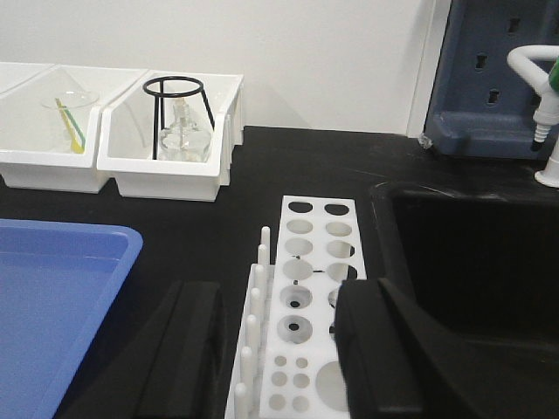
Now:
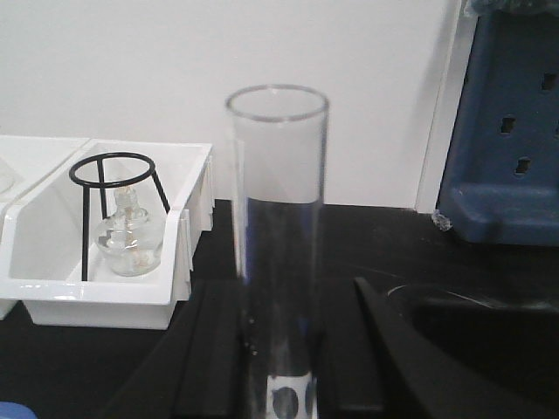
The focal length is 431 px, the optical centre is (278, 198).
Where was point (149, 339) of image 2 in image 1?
[202, 206]
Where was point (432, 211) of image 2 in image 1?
[419, 135]
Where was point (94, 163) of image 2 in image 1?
[158, 84]
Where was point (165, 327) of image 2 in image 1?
[213, 200]
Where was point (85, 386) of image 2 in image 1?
[161, 228]
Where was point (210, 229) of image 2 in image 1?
[241, 143]
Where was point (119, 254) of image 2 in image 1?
[175, 152]
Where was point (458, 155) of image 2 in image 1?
[440, 87]
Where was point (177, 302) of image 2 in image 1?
[221, 185]
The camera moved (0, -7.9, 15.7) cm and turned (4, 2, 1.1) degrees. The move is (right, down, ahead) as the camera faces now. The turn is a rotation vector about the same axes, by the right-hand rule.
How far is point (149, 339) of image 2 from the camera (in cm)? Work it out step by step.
In image 1: (202, 206)
Lens distortion: small
Corrected for the turn = (202, 206) rotated by (-4, -2, -1.1) degrees = (187, 238)
Parallax in y = 238 − 339 = -101 px
Pixels from centre = 238 − 198 = 40 px
Depth = (focal length × move down − pixels from centre × move ahead) / parallax = (431 × (-7.9) − 40 × 15.7) / (-101) = (-3404.9 − 628) / (-101) = -4032.9 / (-101) = 39.9 cm
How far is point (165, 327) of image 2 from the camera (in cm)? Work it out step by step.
In image 1: (213, 200)
Lens distortion: small
Corrected for the turn = (213, 200) rotated by (-4, -2, -1.1) degrees = (198, 232)
Parallax in y = 232 − 327 = -95 px
Pixels from centre = 232 − 198 = 34 px
Depth = (focal length × move down − pixels from centre × move ahead) / parallax = (431 × (-7.9) − 34 × 15.7) / (-95) = (-3404.9 − 533.8) / (-95) = -3938.7 / (-95) = 41.5 cm
